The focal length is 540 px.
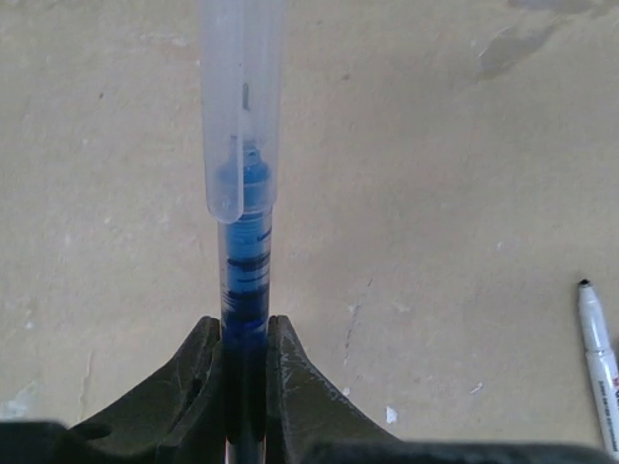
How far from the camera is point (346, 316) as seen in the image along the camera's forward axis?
0.711 ft

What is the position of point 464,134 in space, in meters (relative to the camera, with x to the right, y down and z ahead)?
(0.060, -0.038, 0.214)

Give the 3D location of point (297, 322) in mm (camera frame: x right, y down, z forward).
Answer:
(-5, 36, 215)

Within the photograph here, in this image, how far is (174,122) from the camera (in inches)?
8.03

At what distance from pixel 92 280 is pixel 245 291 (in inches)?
5.00

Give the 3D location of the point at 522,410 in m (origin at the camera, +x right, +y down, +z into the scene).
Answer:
(0.088, 0.074, 0.227)

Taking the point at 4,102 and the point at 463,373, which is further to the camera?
the point at 463,373

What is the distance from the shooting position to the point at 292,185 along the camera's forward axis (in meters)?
0.21

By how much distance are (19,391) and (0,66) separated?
0.418 ft

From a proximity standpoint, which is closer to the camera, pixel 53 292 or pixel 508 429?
pixel 53 292

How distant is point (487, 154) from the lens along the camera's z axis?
0.21 meters

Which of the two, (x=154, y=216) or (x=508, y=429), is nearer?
(x=154, y=216)

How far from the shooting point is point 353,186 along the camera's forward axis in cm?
21.2

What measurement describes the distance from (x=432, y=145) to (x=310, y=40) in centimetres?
6.2

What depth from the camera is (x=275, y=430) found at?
0.07 metres

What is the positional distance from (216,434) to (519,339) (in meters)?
0.17

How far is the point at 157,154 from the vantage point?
0.671 ft

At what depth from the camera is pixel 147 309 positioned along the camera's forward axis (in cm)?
21.0

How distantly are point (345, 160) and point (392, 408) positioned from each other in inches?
4.05

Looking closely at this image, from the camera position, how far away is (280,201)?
210 mm

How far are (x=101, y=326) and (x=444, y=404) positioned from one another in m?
0.14
